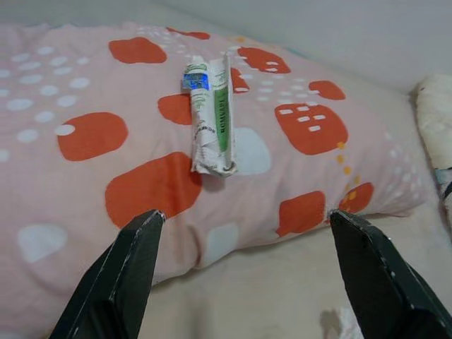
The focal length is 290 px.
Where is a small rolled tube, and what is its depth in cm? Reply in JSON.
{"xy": [210, 118], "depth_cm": 24.9}
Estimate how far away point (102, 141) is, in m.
0.218
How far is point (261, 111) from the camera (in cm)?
29.3
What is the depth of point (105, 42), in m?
0.298
